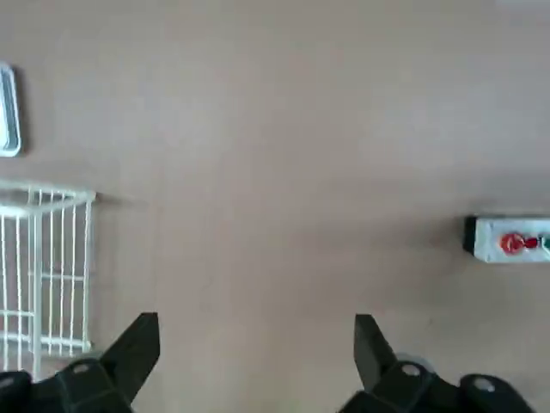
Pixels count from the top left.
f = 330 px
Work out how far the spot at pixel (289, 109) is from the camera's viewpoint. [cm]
Approx. 57.9 centimeters.
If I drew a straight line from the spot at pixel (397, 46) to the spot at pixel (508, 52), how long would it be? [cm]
Approx. 19.4 centimeters.
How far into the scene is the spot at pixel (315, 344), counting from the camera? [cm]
Approx. 65.9 centimeters.
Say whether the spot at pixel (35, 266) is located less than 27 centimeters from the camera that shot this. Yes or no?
No.
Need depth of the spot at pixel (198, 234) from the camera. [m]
Approx. 0.615 meters.
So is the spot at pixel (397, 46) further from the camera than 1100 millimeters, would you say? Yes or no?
No.
